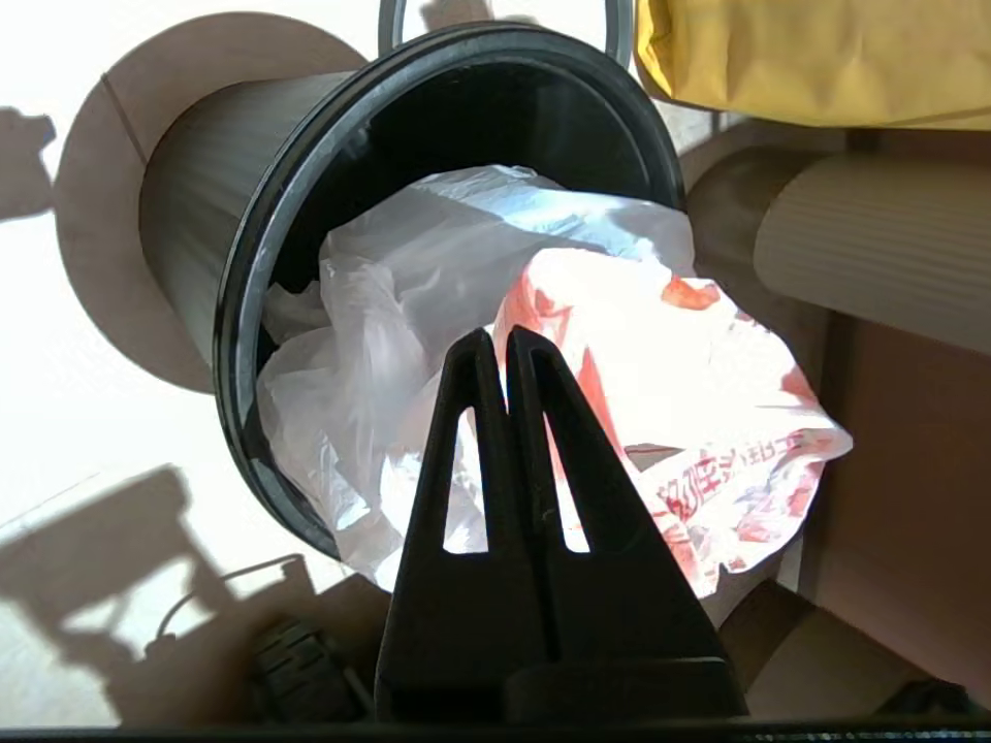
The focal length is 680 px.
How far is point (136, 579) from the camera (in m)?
0.59
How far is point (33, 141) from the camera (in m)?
0.43
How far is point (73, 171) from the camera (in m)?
0.45
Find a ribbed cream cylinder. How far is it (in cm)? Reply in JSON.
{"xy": [923, 246], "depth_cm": 50.9}
